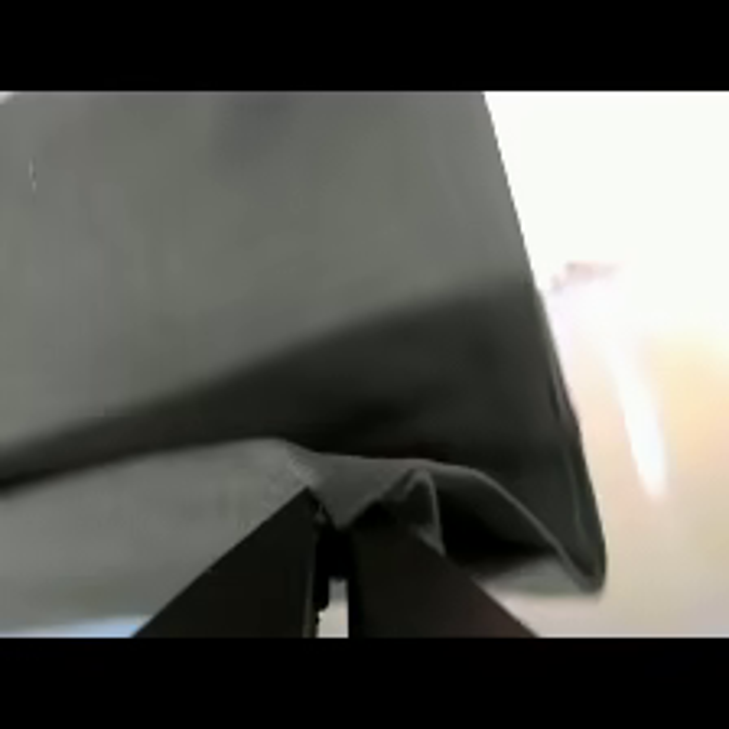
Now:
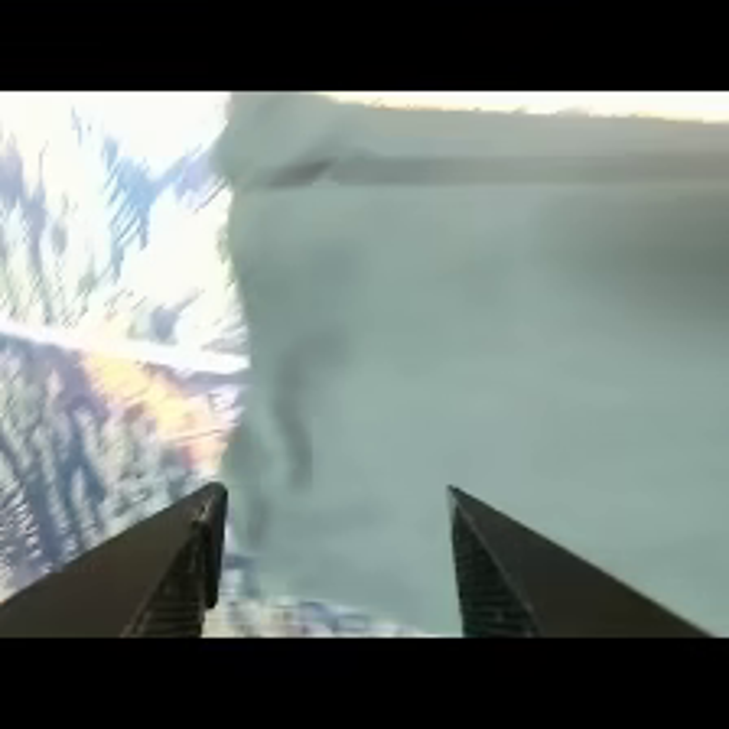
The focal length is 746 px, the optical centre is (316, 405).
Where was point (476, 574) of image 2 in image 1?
on the gripper
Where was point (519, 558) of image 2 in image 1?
on the gripper
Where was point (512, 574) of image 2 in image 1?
on the gripper
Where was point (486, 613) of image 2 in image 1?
on the gripper
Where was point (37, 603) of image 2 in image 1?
on the gripper
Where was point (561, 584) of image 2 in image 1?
on the gripper
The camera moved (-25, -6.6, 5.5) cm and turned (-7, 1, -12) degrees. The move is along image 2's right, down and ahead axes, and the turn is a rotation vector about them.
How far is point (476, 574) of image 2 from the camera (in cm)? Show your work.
In image 1: it moves with the camera, so can't triangulate
Depth ≈ 14.1 cm
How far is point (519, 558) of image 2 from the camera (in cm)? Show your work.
In image 1: it moves with the camera, so can't triangulate
Depth ≈ 12.5 cm
